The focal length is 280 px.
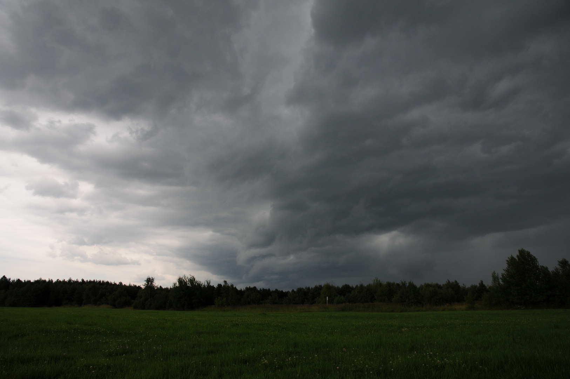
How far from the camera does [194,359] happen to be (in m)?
8.48

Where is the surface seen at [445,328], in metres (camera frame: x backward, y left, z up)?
(-16.30, -9.22, -8.01)

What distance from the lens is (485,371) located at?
21.8 feet

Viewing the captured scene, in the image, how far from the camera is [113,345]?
10.7 metres

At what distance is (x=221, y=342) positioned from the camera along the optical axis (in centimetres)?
1168

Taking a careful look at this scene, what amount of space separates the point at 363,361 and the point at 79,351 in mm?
9588

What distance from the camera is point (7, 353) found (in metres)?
9.01

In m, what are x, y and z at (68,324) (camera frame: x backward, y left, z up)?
(-17.42, 13.36, -8.28)

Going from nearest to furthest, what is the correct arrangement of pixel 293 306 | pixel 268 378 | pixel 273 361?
1. pixel 268 378
2. pixel 273 361
3. pixel 293 306

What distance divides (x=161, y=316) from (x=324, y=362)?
26207 millimetres

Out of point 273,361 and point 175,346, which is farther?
point 175,346

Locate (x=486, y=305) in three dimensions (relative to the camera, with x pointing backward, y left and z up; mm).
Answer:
(-61938, -44106, -25450)

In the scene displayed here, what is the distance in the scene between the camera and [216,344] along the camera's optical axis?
11.4 m

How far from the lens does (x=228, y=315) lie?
36719 mm

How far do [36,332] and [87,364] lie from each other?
8759 millimetres

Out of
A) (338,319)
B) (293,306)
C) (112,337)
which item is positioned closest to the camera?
(112,337)

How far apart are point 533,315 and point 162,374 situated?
122 feet

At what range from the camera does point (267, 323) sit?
67.7 feet

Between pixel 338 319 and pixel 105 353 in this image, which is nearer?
pixel 105 353

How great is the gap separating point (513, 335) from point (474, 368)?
7591mm

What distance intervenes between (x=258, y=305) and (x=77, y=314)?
150 ft

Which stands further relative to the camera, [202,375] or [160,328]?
[160,328]

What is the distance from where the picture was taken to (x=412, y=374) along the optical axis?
21.9 ft
